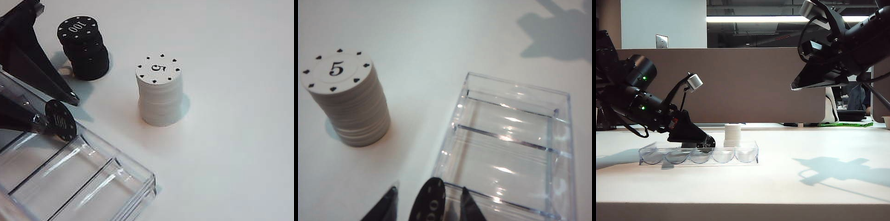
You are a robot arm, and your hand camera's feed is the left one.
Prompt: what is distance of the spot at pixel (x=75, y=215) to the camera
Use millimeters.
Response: Around 262 mm.

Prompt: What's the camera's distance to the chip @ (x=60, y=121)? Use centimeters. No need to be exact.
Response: It's about 29 cm away.

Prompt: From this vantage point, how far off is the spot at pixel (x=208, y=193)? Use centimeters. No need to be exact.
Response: 26 cm from the camera.

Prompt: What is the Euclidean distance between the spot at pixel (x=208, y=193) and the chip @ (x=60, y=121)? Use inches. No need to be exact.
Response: Straight line: 5 in.

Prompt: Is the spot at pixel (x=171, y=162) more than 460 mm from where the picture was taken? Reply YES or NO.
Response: NO

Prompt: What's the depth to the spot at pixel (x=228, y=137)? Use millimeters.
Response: About 292 mm.

